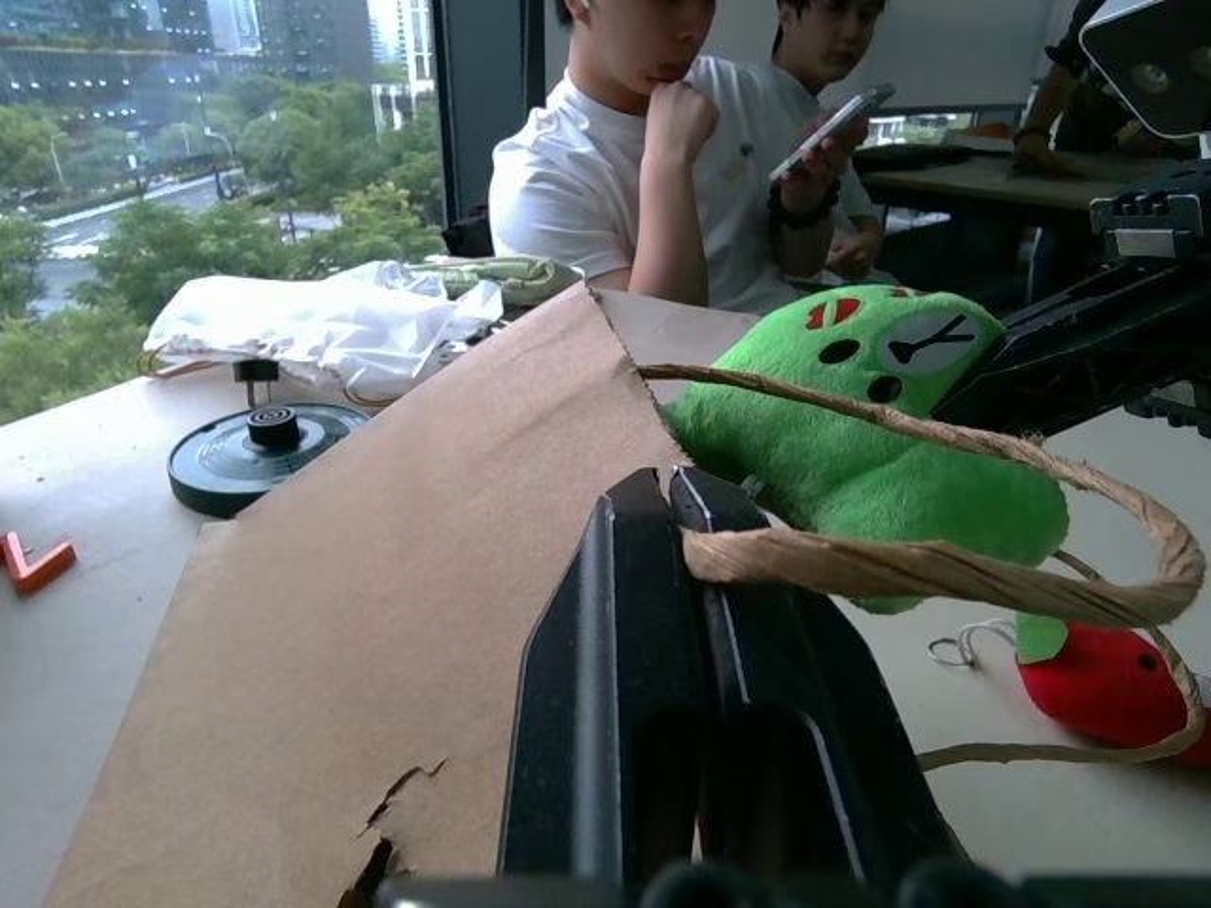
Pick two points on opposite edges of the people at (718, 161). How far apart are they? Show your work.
Actual span ≈ 38.6 cm
Opposite edges: (539, 110), (835, 195)
Span in pixels = √((835 − 539)² + (195 − 110)²) = 308 px
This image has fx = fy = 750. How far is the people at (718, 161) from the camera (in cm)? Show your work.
Depth = focal length × actual span / span in pixels = 750 × 38.6 / 308 = 94.0 cm
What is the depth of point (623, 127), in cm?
89.4
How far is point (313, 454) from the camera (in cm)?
44.8
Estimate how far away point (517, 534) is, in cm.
12.8
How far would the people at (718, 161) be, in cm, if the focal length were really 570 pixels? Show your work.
Depth = focal length × actual span / span in pixels = 570 × 38.6 / 308 = 71.4 cm
